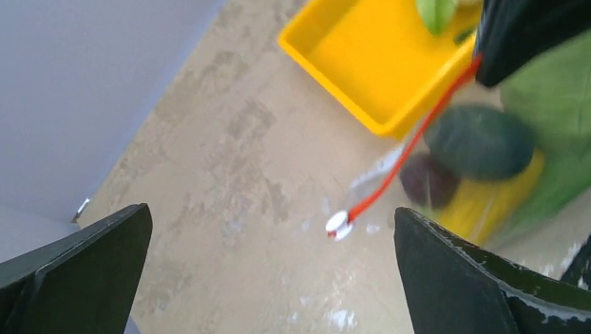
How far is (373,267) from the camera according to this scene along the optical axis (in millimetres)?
476

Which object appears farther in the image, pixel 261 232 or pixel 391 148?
pixel 261 232

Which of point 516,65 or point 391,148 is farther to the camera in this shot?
point 391,148

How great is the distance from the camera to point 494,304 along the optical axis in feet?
0.26

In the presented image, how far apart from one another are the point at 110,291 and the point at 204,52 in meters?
0.72

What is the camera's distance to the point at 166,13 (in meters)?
0.76

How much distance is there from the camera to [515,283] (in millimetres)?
83

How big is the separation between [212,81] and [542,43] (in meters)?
0.60

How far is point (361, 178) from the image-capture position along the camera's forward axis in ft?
1.70

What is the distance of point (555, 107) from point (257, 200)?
411 mm

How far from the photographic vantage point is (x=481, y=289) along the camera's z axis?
0.272 feet

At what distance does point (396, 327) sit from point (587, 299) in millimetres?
399

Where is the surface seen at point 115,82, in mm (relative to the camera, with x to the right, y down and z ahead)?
(-339, -160, 759)

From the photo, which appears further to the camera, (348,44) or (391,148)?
(348,44)

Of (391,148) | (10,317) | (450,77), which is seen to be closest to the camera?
(10,317)

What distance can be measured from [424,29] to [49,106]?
0.63 metres

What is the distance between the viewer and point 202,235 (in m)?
0.63

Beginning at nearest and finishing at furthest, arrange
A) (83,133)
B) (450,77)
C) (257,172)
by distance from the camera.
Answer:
1. (450,77)
2. (257,172)
3. (83,133)

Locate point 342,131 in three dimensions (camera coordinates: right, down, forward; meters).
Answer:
(0.064, -0.049, 0.557)

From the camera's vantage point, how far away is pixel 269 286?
0.54 meters

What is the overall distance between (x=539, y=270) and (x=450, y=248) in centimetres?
35.6

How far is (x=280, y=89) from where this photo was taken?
0.64 meters

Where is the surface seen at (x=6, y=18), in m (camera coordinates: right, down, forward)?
(-0.443, -0.227, 0.605)
